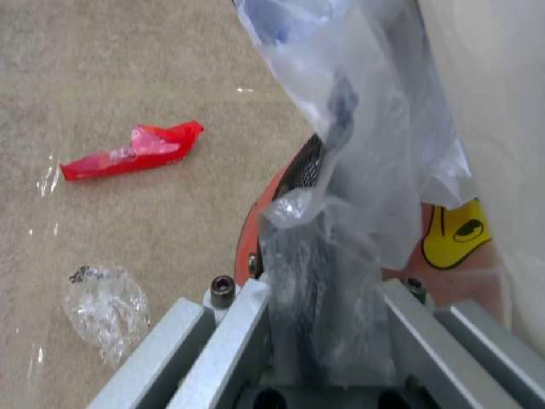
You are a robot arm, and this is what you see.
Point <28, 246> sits 39 cm from the camera.
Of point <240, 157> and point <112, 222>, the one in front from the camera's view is point <112, 222>.
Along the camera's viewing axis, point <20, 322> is 35 cm out.
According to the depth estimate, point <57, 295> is 38 cm from the camera.
